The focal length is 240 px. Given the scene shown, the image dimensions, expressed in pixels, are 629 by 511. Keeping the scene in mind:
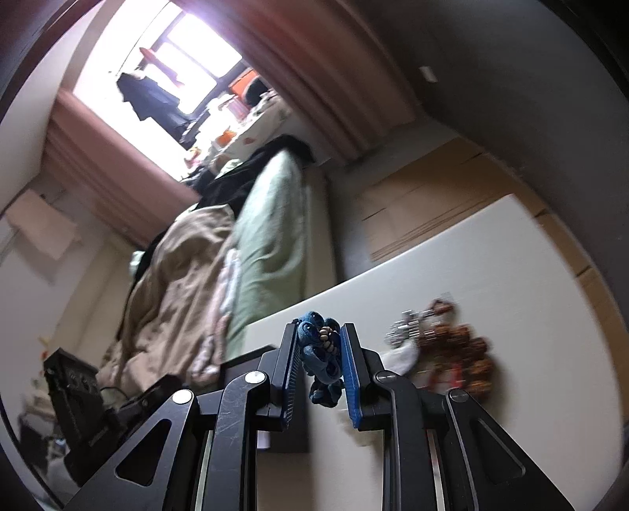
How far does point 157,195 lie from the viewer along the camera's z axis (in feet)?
5.044

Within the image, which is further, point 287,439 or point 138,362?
point 138,362

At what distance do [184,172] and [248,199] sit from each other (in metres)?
1.730

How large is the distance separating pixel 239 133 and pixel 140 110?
3.299ft

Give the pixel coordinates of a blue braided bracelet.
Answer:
(318, 354)

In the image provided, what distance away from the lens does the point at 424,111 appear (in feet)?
3.914

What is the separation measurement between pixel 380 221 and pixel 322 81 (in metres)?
0.882

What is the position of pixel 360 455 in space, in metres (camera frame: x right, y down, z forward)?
(0.038, 0.166, 0.169)

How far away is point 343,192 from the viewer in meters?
1.344

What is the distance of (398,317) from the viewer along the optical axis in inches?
9.11

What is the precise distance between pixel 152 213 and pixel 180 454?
85.65 inches

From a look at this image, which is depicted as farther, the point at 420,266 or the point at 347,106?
the point at 347,106

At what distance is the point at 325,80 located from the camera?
1058 mm

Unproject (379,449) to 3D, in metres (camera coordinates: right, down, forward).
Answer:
(0.054, 0.155, 0.164)

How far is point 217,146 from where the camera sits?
1516 mm

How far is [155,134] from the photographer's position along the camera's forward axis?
5.191 ft

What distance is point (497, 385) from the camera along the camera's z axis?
0.132 metres

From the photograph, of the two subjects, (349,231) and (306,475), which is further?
(349,231)
